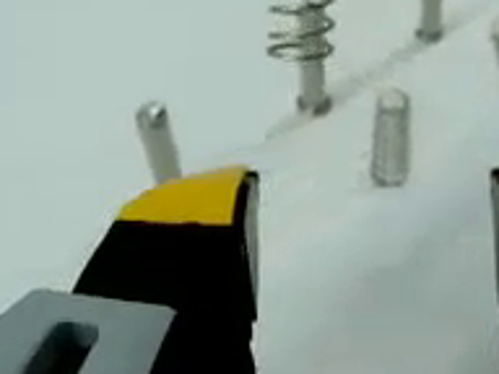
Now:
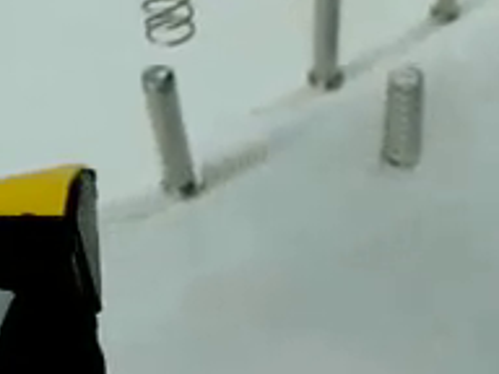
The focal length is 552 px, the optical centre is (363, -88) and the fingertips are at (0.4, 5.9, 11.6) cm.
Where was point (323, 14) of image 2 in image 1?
[310, 42]
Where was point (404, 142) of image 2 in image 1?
[393, 162]
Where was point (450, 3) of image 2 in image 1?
[435, 24]
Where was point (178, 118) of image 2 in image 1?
[171, 151]
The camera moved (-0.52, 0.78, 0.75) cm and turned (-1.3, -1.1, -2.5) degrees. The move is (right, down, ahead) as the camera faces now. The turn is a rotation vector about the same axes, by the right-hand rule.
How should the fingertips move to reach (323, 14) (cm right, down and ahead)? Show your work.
Match in image 1: (310, 42)
Lens distortion: too large to triangulate
Estimated depth ~ 23.4 cm
Right of the camera = (x - centre x) * depth / focal length = (323 - 363) * 23.4 / 552 = -1.7 cm
Down from the camera = (y - centre y) * depth / focal length = (14 - (-88)) * 23.4 / 552 = 4.3 cm
Offset = (right, down, depth) - fingertips = (-1.7, 4.3, 23.4) - (0.4, 5.9, 11.6) = (-2.1, -1.6, 11.8) cm
Between the fingers? no
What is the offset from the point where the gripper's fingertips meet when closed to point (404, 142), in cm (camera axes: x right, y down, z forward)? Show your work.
Match in image 1: (393, 162)
Lens distortion: too large to triangulate
Estimated depth ~ 21.3 cm
Right of the camera ~ 1.7 cm
Down from the camera ~ 9.5 cm
Offset = (right, down, depth) - fingertips = (1.7, 9.5, 21.3) - (0.4, 5.9, 11.6) = (1.3, 3.6, 9.7) cm
Between the fingers? no
